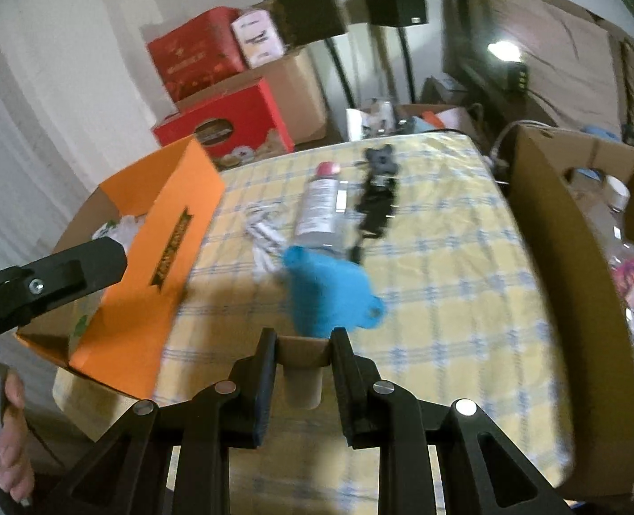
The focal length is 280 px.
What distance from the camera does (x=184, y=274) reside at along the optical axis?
0.865 ft

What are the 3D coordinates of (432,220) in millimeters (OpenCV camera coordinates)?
(107, -34, 236)

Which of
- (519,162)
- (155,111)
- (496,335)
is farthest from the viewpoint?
(155,111)

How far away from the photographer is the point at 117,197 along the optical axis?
0.377m

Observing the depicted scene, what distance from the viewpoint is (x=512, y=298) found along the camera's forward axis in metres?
0.170

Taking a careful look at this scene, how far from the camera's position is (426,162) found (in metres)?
0.289

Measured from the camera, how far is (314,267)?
6.25 inches

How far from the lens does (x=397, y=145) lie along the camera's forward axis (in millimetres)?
320

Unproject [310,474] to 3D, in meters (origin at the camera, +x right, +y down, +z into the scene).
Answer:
(-0.002, 0.136, 0.134)

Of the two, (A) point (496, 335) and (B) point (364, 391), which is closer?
(B) point (364, 391)

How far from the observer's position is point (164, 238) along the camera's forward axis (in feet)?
0.746

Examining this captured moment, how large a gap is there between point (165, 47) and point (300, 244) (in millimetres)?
703

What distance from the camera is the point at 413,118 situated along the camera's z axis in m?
0.601

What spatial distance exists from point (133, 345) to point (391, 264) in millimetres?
225

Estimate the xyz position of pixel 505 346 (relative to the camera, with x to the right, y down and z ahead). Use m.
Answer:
(0.132, 0.060, 0.151)

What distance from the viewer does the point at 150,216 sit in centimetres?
20.5

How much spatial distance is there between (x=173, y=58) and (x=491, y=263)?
796 mm

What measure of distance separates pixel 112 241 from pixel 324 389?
15.4 centimetres

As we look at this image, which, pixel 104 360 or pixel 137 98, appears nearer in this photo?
pixel 104 360

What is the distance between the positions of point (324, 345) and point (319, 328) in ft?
0.235

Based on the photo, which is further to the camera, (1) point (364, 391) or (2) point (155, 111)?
(2) point (155, 111)

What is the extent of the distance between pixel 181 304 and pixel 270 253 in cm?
10.7

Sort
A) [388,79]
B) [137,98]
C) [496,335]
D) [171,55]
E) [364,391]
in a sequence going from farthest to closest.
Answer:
[388,79] → [137,98] → [171,55] → [496,335] → [364,391]
